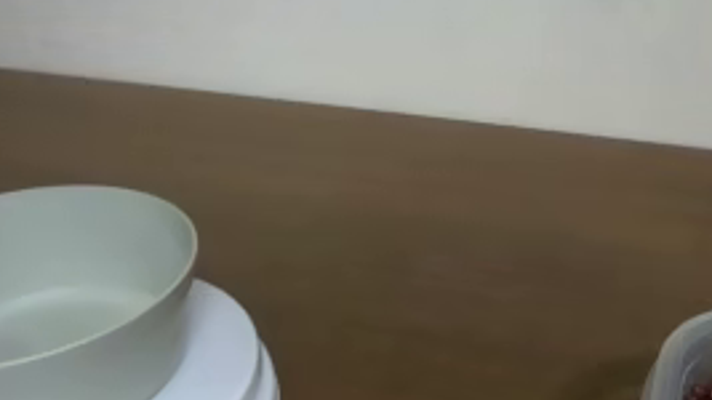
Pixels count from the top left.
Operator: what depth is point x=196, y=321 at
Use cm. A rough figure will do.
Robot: The camera is 36 cm from point x=196, y=321.
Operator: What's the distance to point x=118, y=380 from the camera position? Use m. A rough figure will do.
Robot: The camera is 0.30 m from point x=118, y=380.
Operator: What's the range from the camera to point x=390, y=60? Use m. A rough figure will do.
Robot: I'd estimate 0.65 m.
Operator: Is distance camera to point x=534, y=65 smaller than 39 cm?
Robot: no
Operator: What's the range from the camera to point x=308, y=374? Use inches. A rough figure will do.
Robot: 16 in.
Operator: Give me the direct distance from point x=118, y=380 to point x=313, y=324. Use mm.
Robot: Roughly 141 mm.
